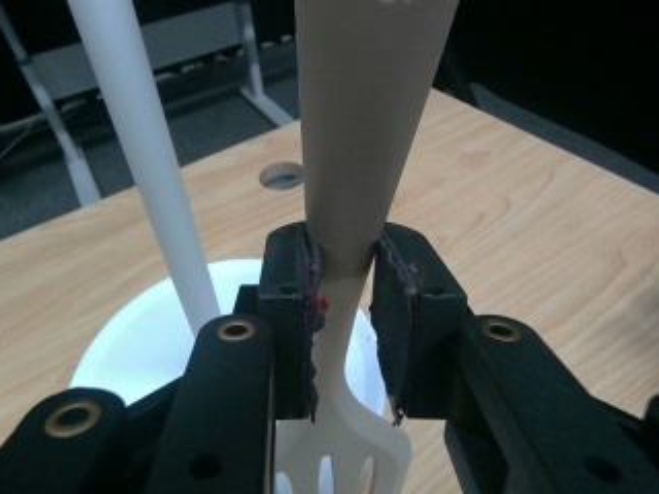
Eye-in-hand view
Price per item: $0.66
Estimate depth: the pale slotted spatula at pixel (359, 124).
2.6 inches
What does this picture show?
A black robotic gripper holds a pale slotted utensil above a light wood table, with a white round object and a white rod behind it.
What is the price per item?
$0.66
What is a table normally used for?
Putting things on
